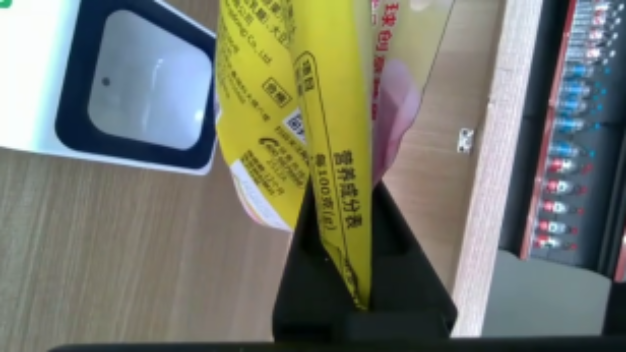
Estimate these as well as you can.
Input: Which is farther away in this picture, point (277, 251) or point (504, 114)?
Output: point (277, 251)
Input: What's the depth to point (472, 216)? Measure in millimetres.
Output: 206
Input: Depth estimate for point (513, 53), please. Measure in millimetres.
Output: 208
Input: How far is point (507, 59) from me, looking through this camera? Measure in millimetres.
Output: 209
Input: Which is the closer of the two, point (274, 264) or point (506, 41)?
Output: point (506, 41)
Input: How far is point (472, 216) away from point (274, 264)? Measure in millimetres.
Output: 264
